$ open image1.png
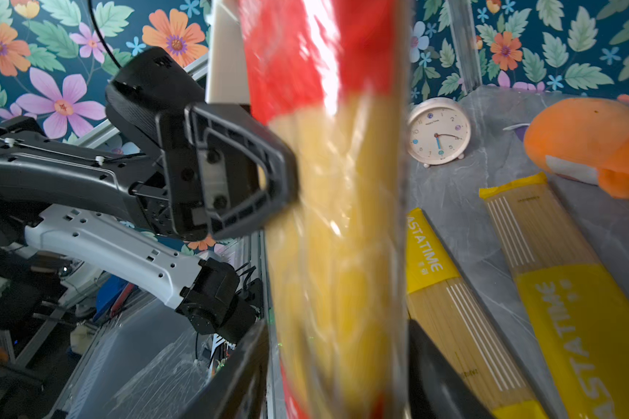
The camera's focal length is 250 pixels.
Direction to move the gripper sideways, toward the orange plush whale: right.
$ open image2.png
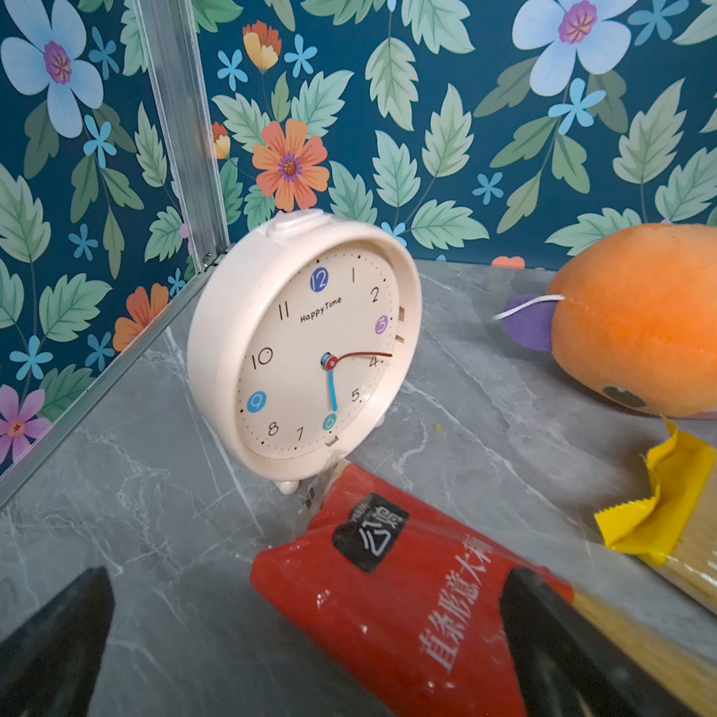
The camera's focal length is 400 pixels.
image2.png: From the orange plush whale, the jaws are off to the left as seen in the photo.
